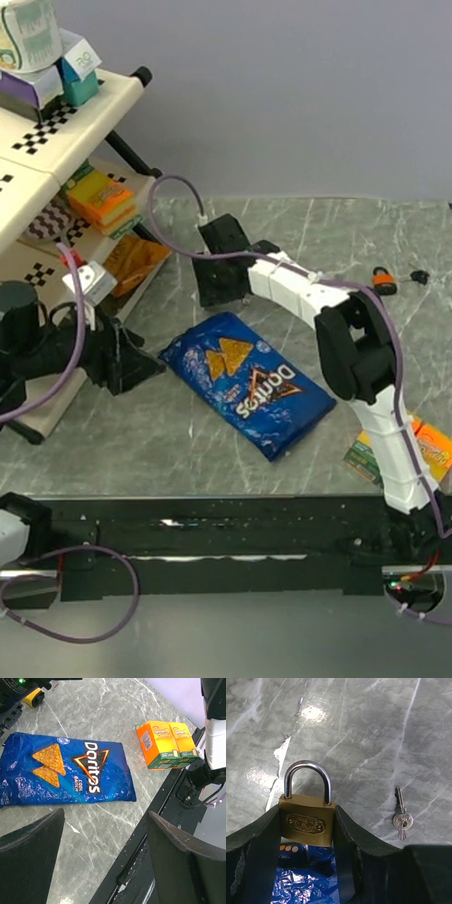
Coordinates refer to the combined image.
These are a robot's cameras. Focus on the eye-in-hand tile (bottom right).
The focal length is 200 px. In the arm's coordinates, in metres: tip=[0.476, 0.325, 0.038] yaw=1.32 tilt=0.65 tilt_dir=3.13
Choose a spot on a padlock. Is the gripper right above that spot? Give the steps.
Padlock: at (307, 826)
Going straight down, the gripper lands at: (307, 808)
Gap right in the picture ≈ 0.004 m
Gap up in the picture ≈ -0.005 m
Picture right, in the arm's axes = (cos(yaw), sin(yaw)) = (cos(1.32), sin(1.32)) = (0.248, 0.969)
Picture up, in the arm's axes = (-sin(yaw), cos(yaw)) = (-0.969, 0.248)
Move = gap right × picture right + gap up × picture up = 0.004 × (0.248, 0.969) + (-0.005) × (-0.969, 0.248) = (0.006, 0.003) m
Target = tip + move = (0.476, 0.325) + (0.006, 0.003) = (0.482, 0.328) m
Distance to move = √(0.006² + 0.003²) = 0.007 m
Lined up (within 0.02 m)? 0.007 < 0.02, so yes
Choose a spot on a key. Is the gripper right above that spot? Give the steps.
Key: at (401, 819)
Going straight down, the gripper lands at: (307, 808)
Gap right in the picture ≈ 0.072 m
Gap up in the picture ≈ -0.012 m
Picture right, in the arm's axes = (cos(yaw), sin(yaw)) = (cos(1.32), sin(1.32)) = (0.248, 0.969)
Picture up, in the arm's axes = (-sin(yaw), cos(yaw)) = (-0.969, 0.248)
Move = gap right × picture right + gap up × picture up = 0.072 × (0.248, 0.969) + (-0.012) × (-0.969, 0.248) = (0.029, 0.067) m
Target = tip + move = (0.476, 0.325) + (0.029, 0.067) = (0.505, 0.392) m
Distance to move = √(0.029² + 0.067²) = 0.073 m
Lined up (within 0.02 m)? 0.073 ≥ 0.02, so no
